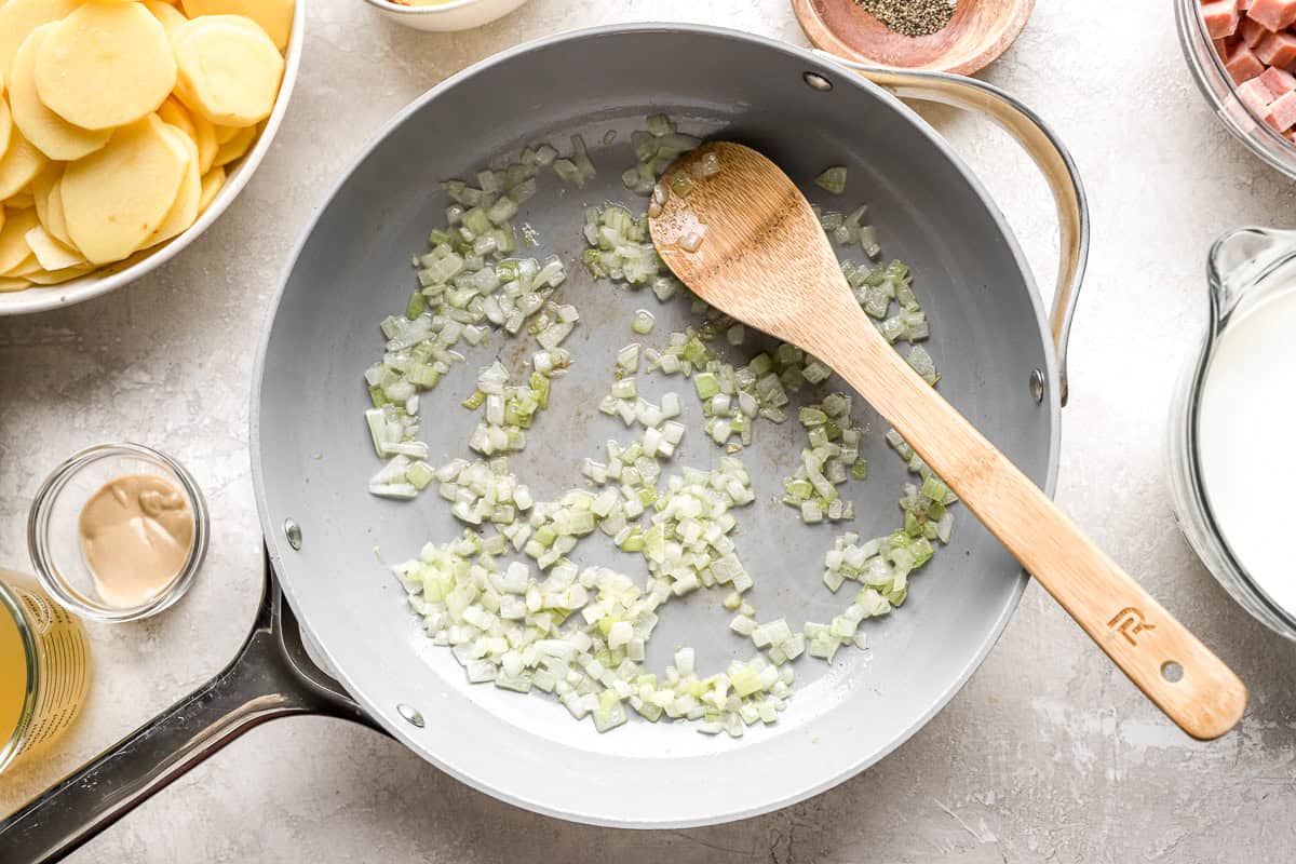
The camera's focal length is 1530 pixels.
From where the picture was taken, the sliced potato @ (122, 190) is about 57.0 cm away.
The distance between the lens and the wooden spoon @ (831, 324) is 59.0 cm.
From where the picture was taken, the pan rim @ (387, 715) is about 58.3 cm away.
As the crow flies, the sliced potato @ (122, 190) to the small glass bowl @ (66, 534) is 15.1 cm.
